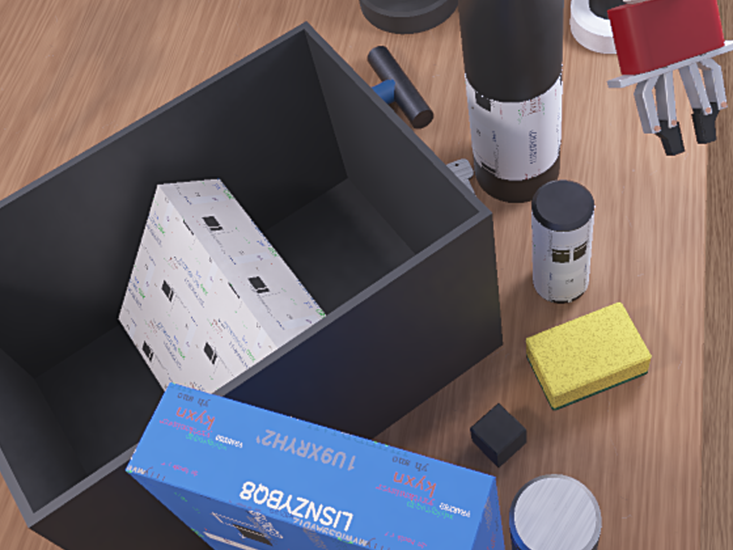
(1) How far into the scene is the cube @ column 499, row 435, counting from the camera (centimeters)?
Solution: 81.2
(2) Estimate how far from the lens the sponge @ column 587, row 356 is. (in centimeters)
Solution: 83.4
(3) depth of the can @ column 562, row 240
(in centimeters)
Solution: 80.4
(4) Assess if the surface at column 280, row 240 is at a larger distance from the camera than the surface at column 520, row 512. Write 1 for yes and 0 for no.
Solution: 1
